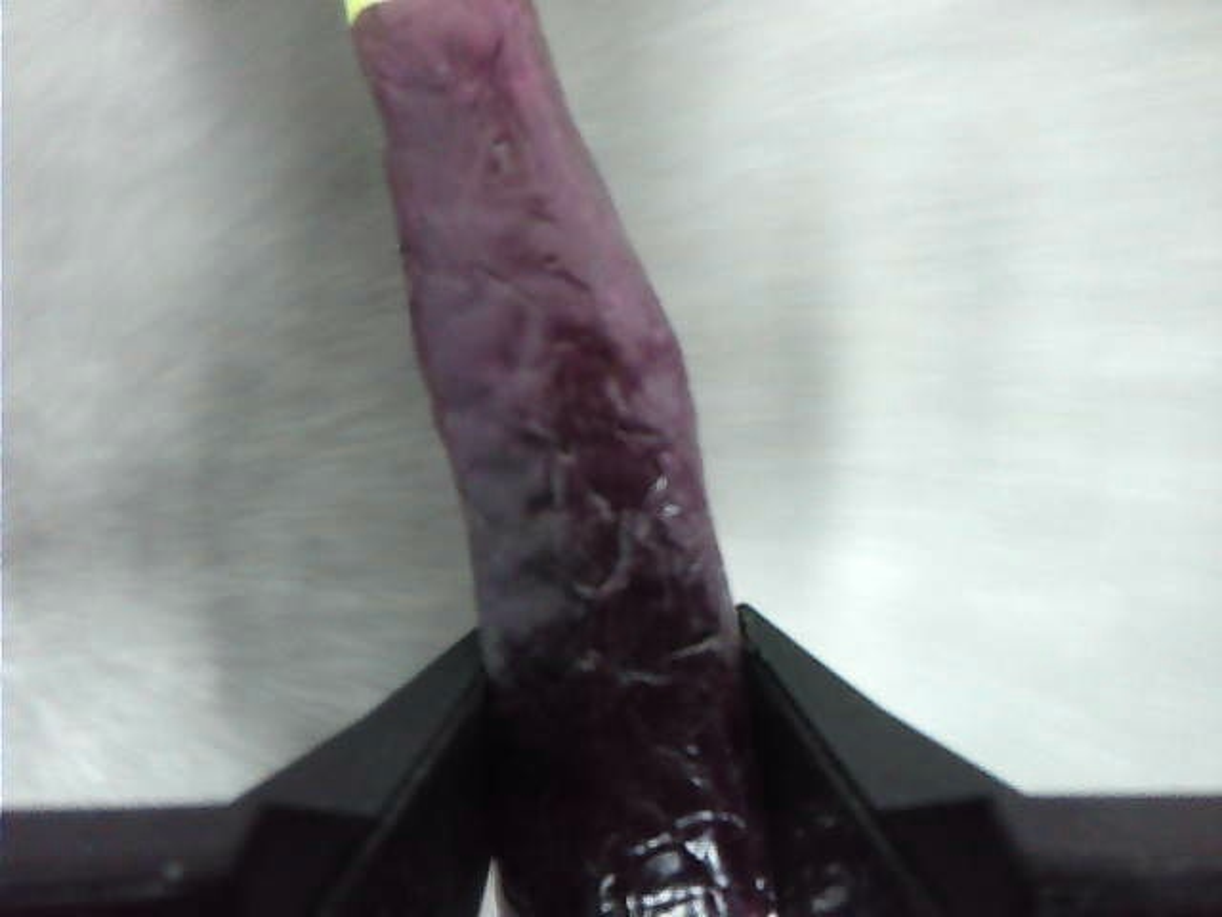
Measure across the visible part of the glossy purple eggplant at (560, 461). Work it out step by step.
True size ≈ 2.9 cm
Edge pixels: (455, 480), (695, 437)
Size in the image = √((695 - 455)² + (480 - 437)²) = 244 px
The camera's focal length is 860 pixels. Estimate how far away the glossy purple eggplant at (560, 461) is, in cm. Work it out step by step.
Distance from the camera = focal length × true size / size in the image = 860 × 2.9 / 244 = 10.2 cm
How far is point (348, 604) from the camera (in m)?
0.152
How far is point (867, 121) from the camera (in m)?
0.169
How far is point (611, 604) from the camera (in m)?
0.096
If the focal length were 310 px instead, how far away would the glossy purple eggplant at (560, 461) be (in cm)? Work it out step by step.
Distance from the camera = focal length × true size / size in the image = 310 × 2.9 / 244 = 3.7 cm
